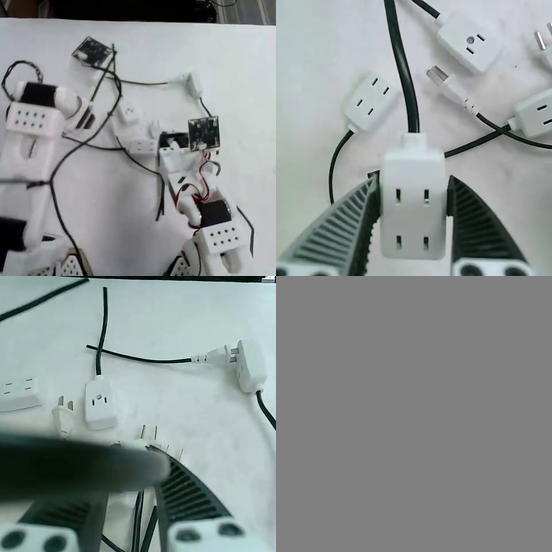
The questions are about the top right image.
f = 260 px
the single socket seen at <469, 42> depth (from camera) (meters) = 0.206
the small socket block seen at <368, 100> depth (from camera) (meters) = 0.218
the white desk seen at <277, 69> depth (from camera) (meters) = 0.245
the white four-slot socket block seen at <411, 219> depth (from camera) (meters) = 0.118
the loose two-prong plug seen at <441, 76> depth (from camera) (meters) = 0.212
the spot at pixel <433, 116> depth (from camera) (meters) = 0.231
